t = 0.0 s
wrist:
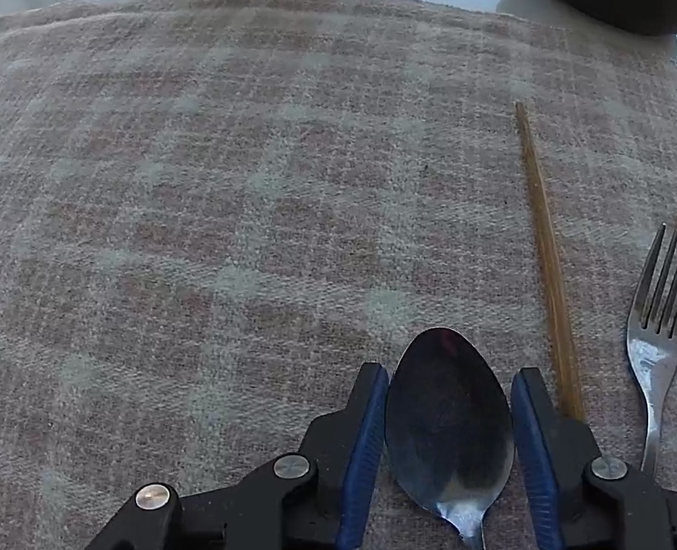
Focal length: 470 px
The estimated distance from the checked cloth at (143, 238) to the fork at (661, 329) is 18.3 cm.
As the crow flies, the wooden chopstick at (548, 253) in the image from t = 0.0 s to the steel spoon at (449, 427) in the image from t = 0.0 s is 7.0 cm.
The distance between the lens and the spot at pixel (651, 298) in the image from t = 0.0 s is 13.8 cm.
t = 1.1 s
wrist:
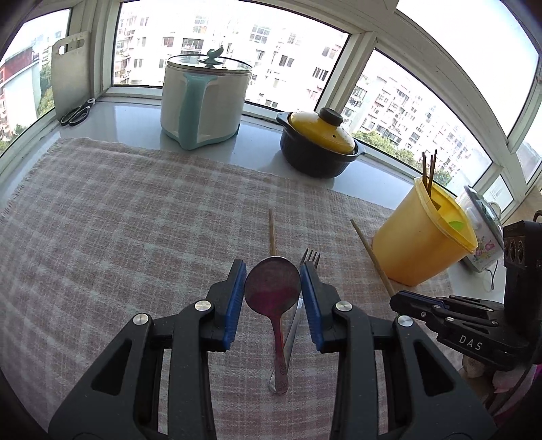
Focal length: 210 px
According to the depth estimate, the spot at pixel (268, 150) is 42.2 cm from the camera.
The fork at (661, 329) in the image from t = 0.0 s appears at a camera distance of 13.1 cm.
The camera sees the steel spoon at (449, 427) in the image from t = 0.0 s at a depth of 11.5 cm.
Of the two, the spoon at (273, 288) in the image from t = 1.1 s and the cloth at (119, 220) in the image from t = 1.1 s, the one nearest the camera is the spoon.
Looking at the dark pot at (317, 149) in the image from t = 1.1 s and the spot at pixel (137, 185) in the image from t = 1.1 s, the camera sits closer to the spot at pixel (137, 185) in the image from t = 1.1 s.
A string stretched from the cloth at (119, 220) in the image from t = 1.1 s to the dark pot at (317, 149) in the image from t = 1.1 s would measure 32.4 cm.
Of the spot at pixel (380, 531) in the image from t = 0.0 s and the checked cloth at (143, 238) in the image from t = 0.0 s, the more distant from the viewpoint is the checked cloth at (143, 238) in the image from t = 0.0 s.
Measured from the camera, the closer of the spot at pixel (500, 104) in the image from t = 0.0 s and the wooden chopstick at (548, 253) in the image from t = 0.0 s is the wooden chopstick at (548, 253) in the image from t = 0.0 s.
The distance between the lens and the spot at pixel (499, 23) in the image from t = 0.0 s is 21.9 cm.
